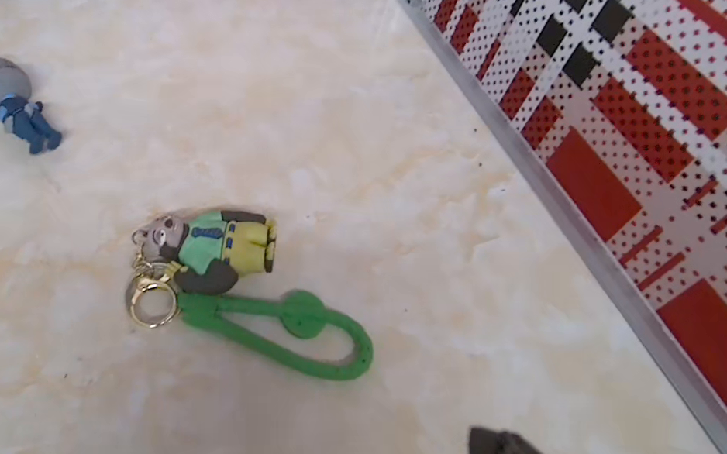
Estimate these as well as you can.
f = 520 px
- Is the distance from the camera to point (448, 27) greater than the distance to point (77, 3)? (yes/no)
- yes
- Depth reading at point (111, 267), in mm? A rough figure will do.
- 245 millimetres or so.
- Where along the depth axis is point (22, 16), counting from the camera, in mm? A rough figure will do.
- 323 millimetres.
- Compared to point (57, 122), how much farther from the lens is point (43, 0), in mm? A rough figure will do.
- Point (43, 0) is 54 millimetres farther back.
- How far off is point (139, 130) from whoever took this picture, in mm? A rough figure will do.
- I'd say 297 millimetres.
